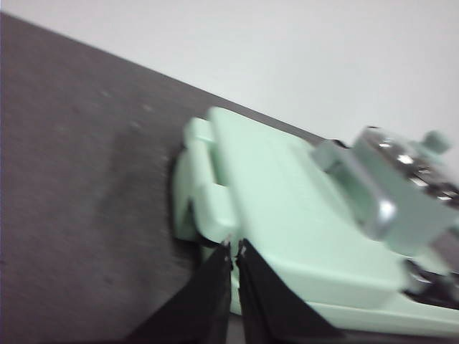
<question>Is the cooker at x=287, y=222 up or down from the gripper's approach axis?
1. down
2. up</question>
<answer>1.</answer>
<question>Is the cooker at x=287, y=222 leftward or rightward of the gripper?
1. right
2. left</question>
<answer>1.</answer>
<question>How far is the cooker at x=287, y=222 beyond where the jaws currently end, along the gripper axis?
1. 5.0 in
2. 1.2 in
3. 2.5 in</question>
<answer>1.</answer>
